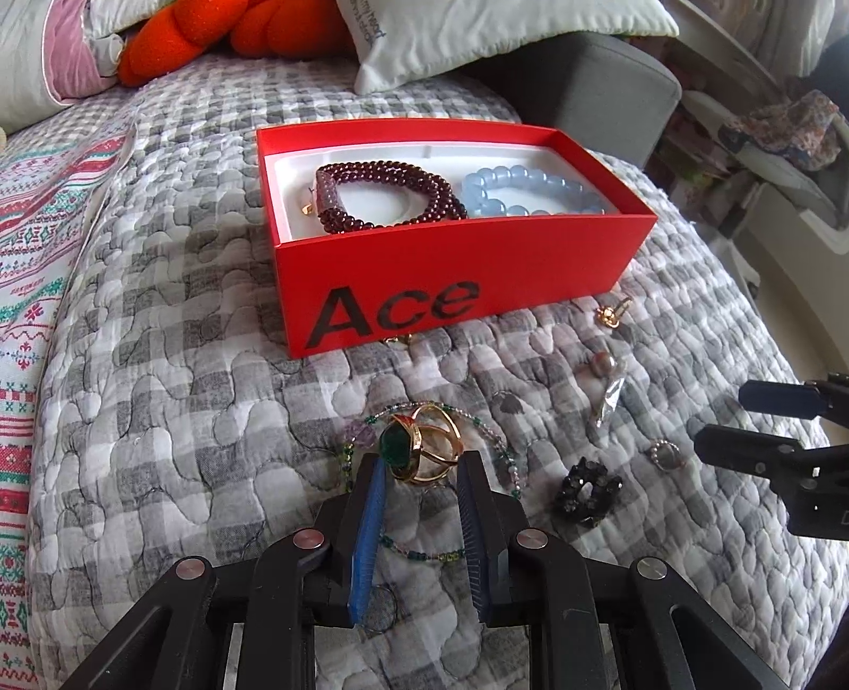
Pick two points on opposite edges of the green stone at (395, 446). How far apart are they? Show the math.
Real size ≈ 1.6 cm
Opposite edges: (395, 421), (395, 468)
Size in pixels = 468 − 421 = 47 px
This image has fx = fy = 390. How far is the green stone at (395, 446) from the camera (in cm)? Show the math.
Distance from the camera = focal length × real size ÷ size in pixels = 390 × 1.6 ÷ 47 = 13.3 cm
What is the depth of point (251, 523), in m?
0.108
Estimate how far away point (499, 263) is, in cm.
15.0
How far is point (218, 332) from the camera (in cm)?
14.8
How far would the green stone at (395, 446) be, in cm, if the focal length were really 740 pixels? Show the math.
Distance from the camera = focal length × real size ÷ size in pixels = 740 × 1.6 ÷ 47 = 25.2 cm
